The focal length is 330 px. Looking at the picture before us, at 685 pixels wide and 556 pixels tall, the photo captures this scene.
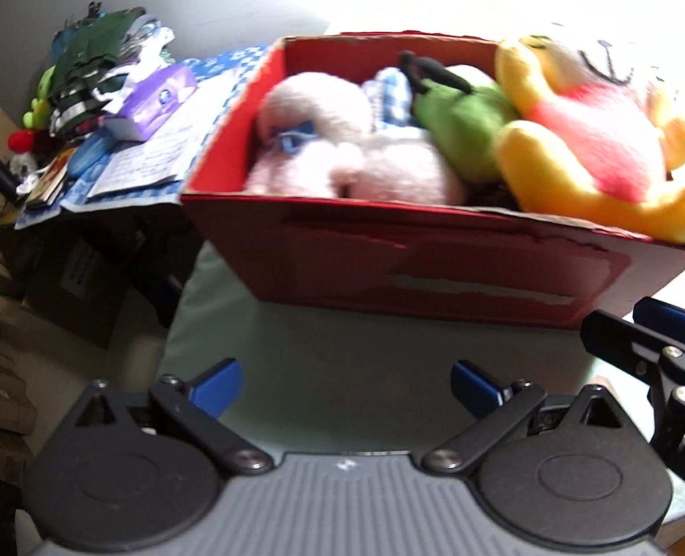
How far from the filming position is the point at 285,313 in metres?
0.251

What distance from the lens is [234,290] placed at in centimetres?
26.7

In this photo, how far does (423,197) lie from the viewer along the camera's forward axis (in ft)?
0.561

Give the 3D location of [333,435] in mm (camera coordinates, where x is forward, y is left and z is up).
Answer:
(206, 6, -106)

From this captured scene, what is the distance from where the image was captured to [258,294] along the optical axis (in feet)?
0.801

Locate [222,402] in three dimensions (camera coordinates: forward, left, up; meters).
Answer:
(0.111, 0.045, -0.046)

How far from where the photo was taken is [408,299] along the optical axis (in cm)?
20.6

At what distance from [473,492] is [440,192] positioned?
0.153 m

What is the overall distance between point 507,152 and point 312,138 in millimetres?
112

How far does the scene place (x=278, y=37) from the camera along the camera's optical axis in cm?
57.5

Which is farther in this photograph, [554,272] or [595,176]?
[554,272]

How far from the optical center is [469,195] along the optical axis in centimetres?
18.4

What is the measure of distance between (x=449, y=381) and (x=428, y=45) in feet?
0.843

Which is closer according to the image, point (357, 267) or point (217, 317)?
point (357, 267)

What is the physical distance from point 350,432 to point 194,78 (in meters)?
0.593

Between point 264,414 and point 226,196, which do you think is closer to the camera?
point 226,196

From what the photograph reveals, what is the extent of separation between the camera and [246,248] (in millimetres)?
181

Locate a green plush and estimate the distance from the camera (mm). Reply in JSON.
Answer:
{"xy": [464, 119], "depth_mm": 158}
